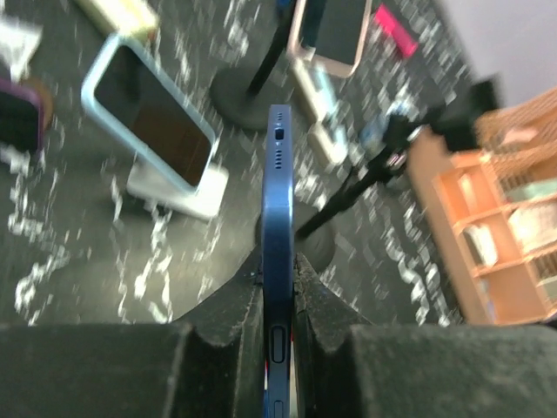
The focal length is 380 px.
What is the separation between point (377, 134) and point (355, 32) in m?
0.23

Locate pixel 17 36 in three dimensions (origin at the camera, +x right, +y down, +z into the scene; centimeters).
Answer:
(-30.5, -20.3, 44.4)

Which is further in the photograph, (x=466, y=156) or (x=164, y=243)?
(x=466, y=156)

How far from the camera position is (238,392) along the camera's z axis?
0.06 metres

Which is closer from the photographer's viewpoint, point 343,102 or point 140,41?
point 140,41

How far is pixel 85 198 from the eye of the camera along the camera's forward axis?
419 millimetres

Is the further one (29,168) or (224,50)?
(224,50)

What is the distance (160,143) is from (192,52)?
25.3 centimetres

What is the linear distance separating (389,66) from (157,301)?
58.1cm

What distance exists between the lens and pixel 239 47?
57.8 cm

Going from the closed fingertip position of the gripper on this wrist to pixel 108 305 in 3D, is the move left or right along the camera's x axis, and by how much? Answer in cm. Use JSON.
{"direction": "left", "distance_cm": 17.8}

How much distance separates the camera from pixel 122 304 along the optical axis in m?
0.40

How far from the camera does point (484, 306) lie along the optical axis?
1.783ft

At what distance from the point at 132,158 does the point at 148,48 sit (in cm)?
17.0

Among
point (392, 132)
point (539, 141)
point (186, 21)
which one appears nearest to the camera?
point (392, 132)

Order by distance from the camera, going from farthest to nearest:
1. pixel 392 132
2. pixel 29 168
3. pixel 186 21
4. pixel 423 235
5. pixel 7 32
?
pixel 423 235
pixel 186 21
pixel 7 32
pixel 29 168
pixel 392 132

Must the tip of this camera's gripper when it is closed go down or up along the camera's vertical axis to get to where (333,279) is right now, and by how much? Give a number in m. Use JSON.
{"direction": "down", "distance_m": 0.075}

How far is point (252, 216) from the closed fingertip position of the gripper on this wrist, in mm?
343

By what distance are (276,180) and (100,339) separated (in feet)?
0.24

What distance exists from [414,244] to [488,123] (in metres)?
0.28

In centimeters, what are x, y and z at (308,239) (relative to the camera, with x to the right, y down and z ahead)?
(3.9, 4.0, 49.0)

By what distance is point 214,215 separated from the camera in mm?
463

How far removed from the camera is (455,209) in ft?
1.93

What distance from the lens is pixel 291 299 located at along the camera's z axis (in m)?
0.10

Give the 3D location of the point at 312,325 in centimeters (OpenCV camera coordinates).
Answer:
(0.7, 2.3, 7.6)

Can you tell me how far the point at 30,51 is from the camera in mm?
444

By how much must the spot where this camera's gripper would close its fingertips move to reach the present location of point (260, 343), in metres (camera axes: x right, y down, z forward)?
(-0.005, 0.017, -0.048)
